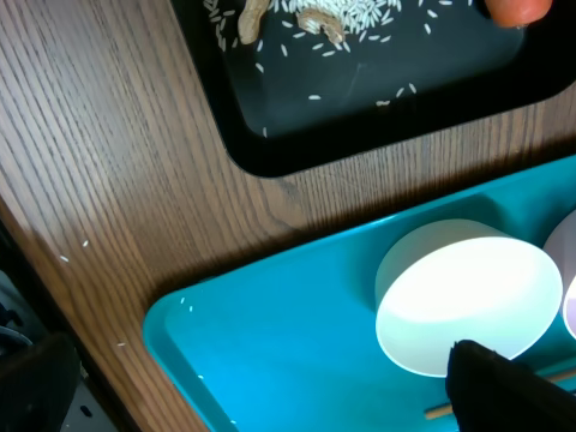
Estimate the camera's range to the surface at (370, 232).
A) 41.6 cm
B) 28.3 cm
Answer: B) 28.3 cm
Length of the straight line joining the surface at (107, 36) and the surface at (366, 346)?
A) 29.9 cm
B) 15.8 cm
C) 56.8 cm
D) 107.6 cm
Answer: A) 29.9 cm
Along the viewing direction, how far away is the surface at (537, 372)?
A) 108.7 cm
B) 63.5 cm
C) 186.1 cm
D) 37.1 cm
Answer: D) 37.1 cm
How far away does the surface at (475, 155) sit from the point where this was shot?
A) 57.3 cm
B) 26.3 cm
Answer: B) 26.3 cm
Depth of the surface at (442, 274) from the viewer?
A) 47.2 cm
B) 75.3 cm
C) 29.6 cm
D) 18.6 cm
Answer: C) 29.6 cm
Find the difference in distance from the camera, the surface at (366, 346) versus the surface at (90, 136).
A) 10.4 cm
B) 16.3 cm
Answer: A) 10.4 cm
